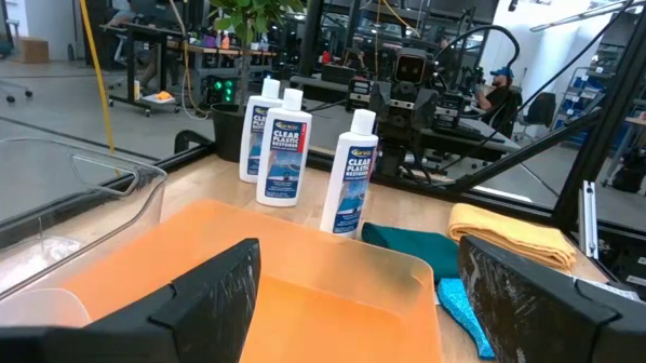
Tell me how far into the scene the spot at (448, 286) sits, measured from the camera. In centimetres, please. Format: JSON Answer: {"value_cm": 39.7}
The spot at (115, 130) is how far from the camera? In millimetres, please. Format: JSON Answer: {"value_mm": 3396}
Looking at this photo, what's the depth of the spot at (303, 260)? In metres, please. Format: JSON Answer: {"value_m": 0.372}
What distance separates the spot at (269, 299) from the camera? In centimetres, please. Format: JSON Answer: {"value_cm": 34.9}
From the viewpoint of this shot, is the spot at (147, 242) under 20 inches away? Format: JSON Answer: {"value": true}
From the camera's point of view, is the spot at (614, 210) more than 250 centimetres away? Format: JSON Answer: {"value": true}
